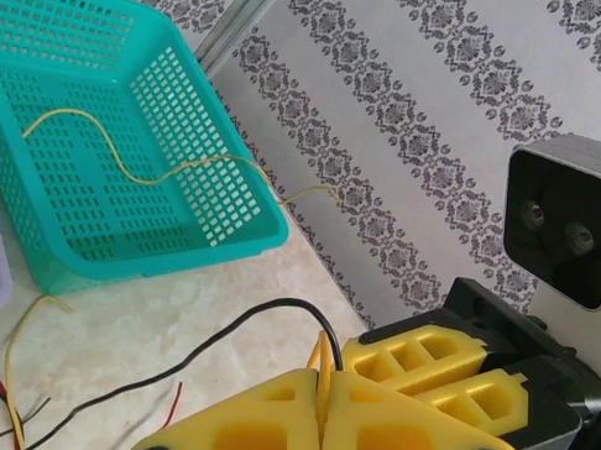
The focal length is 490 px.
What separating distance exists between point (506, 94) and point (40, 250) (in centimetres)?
57.0

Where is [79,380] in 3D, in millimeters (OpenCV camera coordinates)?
(-181, 127, 404)

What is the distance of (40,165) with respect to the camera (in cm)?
48.9

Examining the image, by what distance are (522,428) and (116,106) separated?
0.605 meters

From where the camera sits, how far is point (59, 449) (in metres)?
0.366

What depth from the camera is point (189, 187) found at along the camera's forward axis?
0.592m

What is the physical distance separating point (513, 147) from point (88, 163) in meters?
0.528

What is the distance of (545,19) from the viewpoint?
0.590 meters

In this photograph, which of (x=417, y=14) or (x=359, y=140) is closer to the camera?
(x=417, y=14)

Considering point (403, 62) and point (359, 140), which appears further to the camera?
point (359, 140)

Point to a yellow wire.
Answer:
[324,351]

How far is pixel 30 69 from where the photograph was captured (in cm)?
54.9

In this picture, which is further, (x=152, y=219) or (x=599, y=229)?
(x=152, y=219)

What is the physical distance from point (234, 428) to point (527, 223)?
117mm

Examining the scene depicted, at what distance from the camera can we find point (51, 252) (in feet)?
1.100

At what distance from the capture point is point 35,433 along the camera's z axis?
361mm

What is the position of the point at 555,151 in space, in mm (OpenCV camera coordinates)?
(76, -22, 140)

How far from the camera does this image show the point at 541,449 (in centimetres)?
11.6
